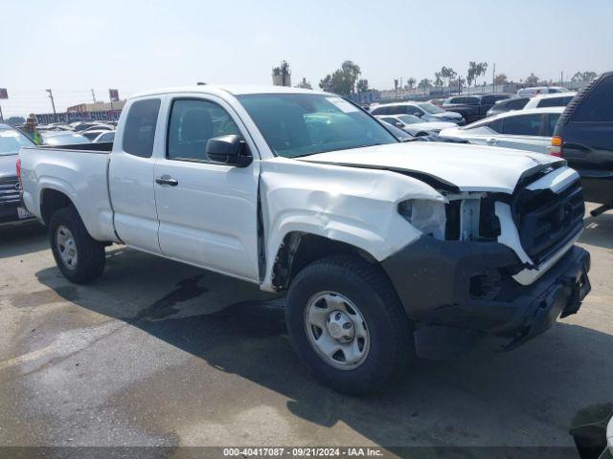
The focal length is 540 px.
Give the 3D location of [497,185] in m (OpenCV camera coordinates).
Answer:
(1.04, -0.24, 2.94)

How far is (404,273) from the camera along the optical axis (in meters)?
2.93

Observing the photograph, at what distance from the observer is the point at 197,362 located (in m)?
4.00

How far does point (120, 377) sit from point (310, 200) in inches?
74.8

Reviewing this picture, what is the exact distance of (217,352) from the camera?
4.15 m

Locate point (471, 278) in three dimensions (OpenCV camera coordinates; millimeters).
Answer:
(875, 261, 2861)

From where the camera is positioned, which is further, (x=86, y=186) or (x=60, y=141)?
(x=60, y=141)

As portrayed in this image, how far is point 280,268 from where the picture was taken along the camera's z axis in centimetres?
370

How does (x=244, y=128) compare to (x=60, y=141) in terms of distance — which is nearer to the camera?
(x=244, y=128)

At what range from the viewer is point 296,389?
356cm

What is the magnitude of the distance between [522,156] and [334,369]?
186cm

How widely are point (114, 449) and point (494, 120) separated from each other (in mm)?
8401

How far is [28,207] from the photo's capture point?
20.4 feet

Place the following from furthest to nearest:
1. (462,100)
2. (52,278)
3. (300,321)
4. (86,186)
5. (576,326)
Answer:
(462,100) → (52,278) → (86,186) → (576,326) → (300,321)

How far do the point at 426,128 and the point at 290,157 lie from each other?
14.9 meters

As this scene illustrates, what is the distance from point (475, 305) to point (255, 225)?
5.17ft

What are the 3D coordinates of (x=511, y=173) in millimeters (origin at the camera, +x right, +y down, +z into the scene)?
(1178, -321, 3098)

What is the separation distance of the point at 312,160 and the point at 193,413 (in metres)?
1.79

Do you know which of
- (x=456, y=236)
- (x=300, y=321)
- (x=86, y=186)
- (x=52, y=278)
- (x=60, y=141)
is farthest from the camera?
(x=60, y=141)

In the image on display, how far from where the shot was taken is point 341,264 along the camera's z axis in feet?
10.7

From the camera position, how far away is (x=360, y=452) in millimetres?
2902

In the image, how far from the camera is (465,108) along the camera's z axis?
27.0m

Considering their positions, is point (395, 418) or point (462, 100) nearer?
point (395, 418)
